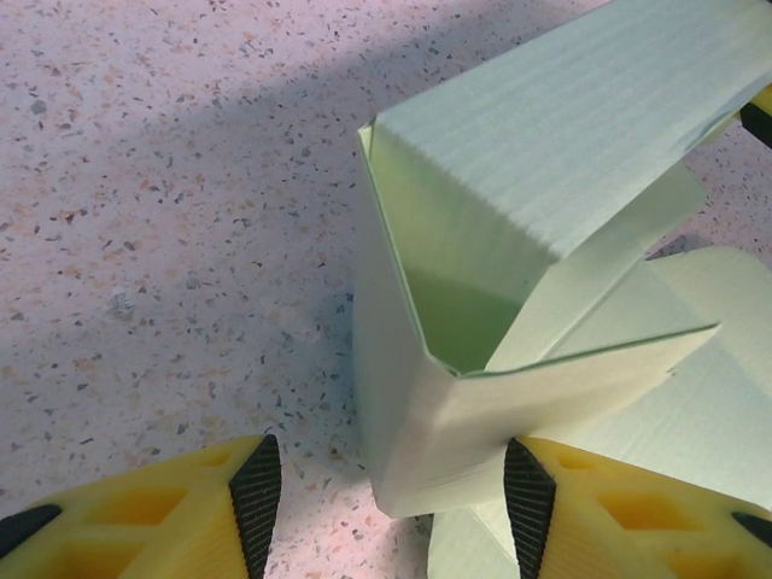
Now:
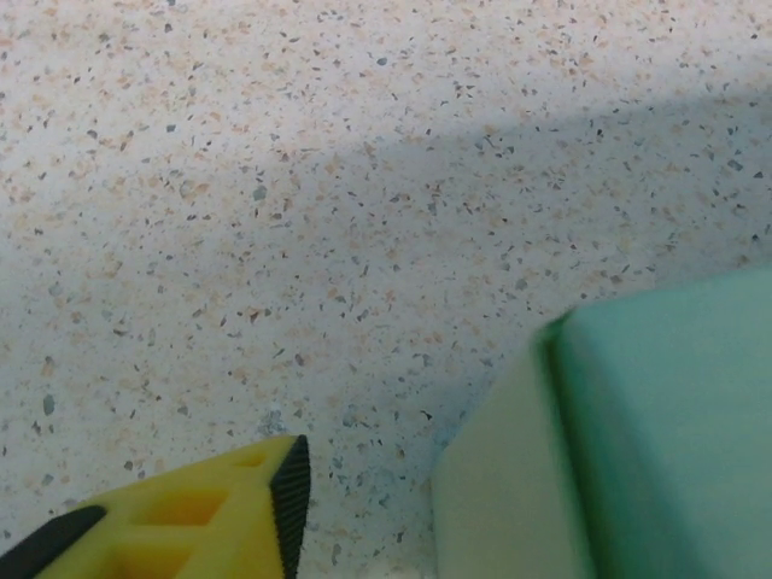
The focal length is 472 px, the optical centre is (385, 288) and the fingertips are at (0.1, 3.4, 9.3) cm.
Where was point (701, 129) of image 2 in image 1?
[406, 27]
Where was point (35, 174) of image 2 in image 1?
out of view
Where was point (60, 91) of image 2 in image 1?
out of view
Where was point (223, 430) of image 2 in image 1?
[69, 322]
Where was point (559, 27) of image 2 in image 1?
out of view
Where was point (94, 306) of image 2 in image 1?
out of view
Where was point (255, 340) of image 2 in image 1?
[78, 239]
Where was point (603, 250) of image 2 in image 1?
[359, 119]
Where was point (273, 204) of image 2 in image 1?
[57, 116]
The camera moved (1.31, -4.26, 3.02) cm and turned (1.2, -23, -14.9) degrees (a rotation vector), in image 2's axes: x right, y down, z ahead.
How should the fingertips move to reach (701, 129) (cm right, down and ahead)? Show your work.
Same point in image 1: (406, 27)
Lens distortion: small
Corrected for the turn = (406, 27) rotated by (-1.2, 23, 14.9) degrees = (685, 47)
Parallax in y = 47 - 129 = -82 px
Pixels from centre = 47 - 288 = -241 px
Depth = (focal length * move down - pixels from centre * move ahead) / parallax = (472 * (-4.26) - (-241) * 3.02) / (-82) = (-2010.72 - (-727.82)) / (-82) = -1282.9 / (-82) = 15.6 cm
Right of the camera ≈ 10.6 cm
Down from the camera ≈ -5.3 cm
Offset = (right, down, depth) - fingertips = (10.6, -5.3, 15.6) - (0.1, 3.4, 9.3) = (10.5, -8.7, 6.3) cm
Would the fingertips close on that exact spot? no
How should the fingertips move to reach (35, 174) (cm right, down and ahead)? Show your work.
Same point in image 1: out of view, so can't triangulate
Depth ≈ 14.9 cm
Right of the camera ≈ -11.2 cm
Down from the camera ≈ -3.7 cm
Offset = (right, down, depth) - fingertips = (-11.2, -3.7, 14.9) - (0.1, 3.4, 9.3) = (-11.3, -7.1, 5.6) cm
Would the fingertips close on that exact spot? no
